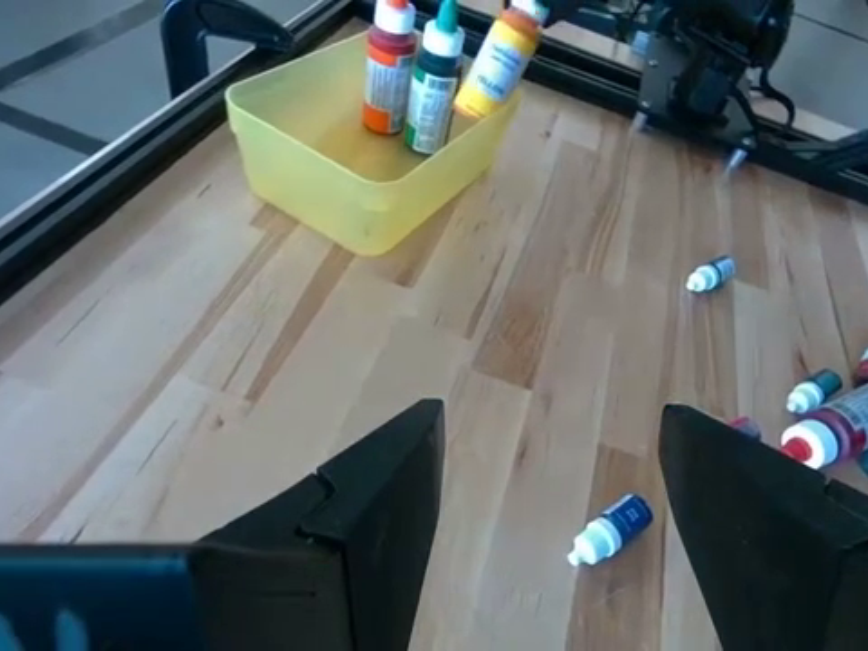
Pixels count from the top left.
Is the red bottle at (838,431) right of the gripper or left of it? right
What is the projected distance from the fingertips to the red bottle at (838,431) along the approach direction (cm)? 20.9 centimeters
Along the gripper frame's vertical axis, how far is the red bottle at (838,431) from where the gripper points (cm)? down: 11.9 centimeters
